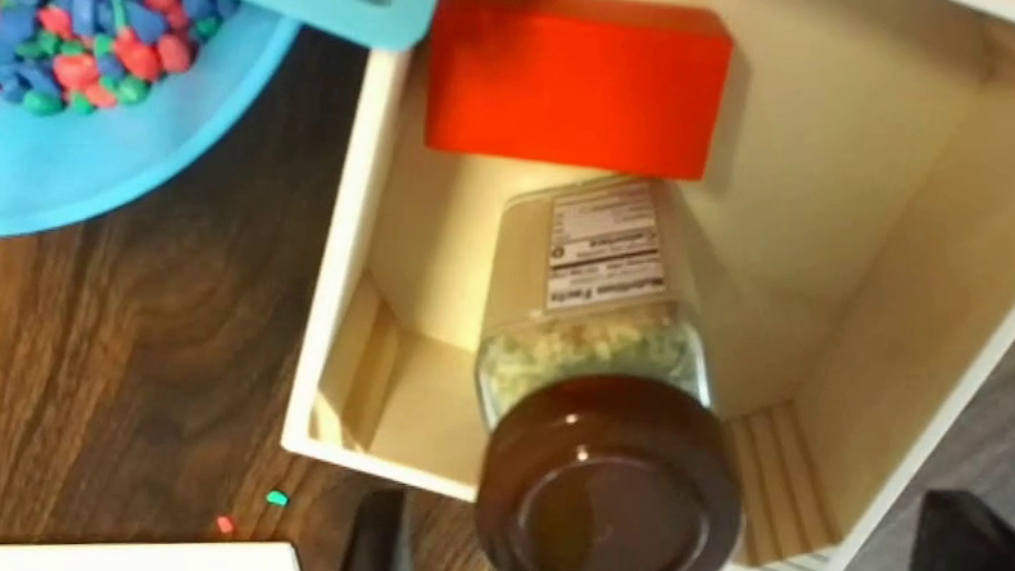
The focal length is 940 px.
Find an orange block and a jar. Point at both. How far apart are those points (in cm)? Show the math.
Orange block: pixel (579, 82), depth ≈ 19.3 cm
Jar: pixel (598, 288), depth ≈ 18.0 cm
Gap across the image ≈ 4.4 cm
Depth gap = 19.3 − 18.0 = 1.3 cm
Straight-line distance = √(gap across the image² + depth gap²) = √(4.4² + 1.3²) = 4.6 cm
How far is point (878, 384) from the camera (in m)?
0.218
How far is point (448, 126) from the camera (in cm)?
19.8
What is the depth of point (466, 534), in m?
0.306
